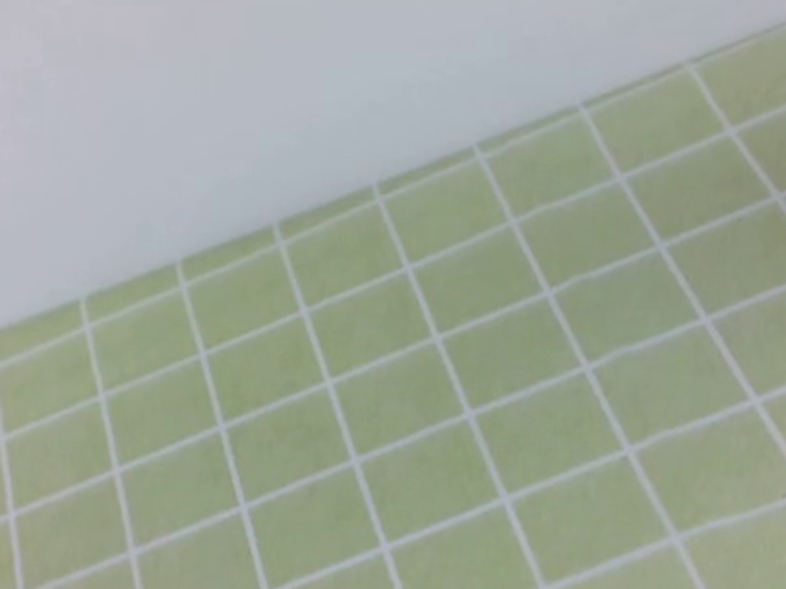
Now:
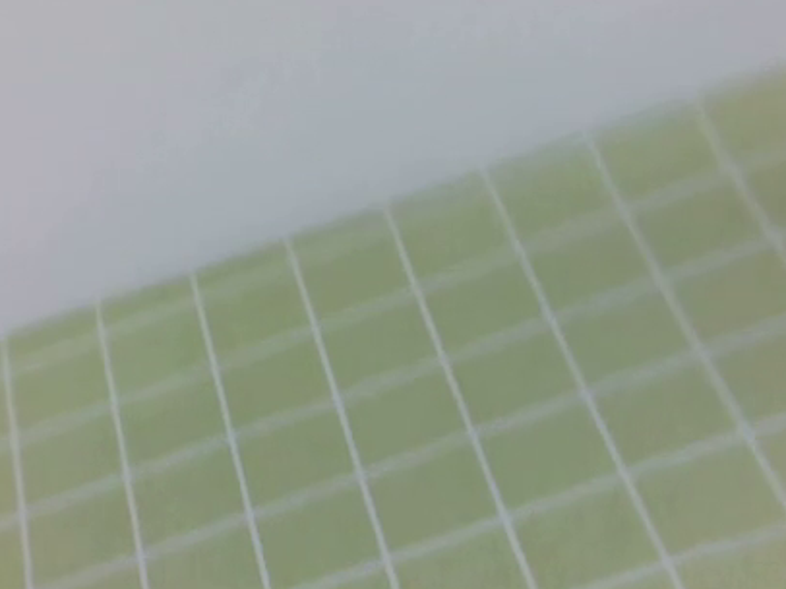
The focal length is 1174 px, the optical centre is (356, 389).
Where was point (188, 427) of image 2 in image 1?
[179, 419]
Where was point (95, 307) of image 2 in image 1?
[82, 301]
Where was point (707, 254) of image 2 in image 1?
[708, 220]
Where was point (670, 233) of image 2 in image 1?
[669, 200]
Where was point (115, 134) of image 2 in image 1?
[91, 120]
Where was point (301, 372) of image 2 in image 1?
[293, 359]
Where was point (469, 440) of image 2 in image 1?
[467, 421]
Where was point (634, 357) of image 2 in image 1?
[635, 329]
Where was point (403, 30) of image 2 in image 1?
[384, 0]
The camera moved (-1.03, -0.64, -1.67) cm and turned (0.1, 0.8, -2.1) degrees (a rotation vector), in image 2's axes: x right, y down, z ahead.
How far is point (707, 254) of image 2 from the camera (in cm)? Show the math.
Same point in image 1: (708, 220)
Lens distortion: small
Corrected for the turn = (708, 220) rotated by (-0.1, -0.8, 2.1) degrees = (696, 235)
Parallax in y = 235 - 254 = -19 px
Pixels from centre = 235 - 389 = -154 px
Depth = (focal length · move down - pixels from centre · move ahead) / parallax = (1174 · (-0.64) - (-154) · (-1.67)) / (-19) = (-751.36 - 257.18) / (-19) = -1008.54 / (-19) = 53.1 cm
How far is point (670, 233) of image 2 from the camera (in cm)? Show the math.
Same point in image 1: (669, 200)
Lens distortion: small
Corrected for the turn = (669, 200) rotated by (-0.1, -0.8, 2.1) degrees = (658, 214)
Parallax in y = 214 - 233 = -19 px
Pixels from centre = 214 - 389 = -175 px
Depth = (focal length · move down - pixels from centre · move ahead) / parallax = (1174 · (-0.64) - (-175) · (-1.67)) / (-19) = (-751.36 - 292.25) / (-19) = -1043.61 / (-19) = 54.9 cm
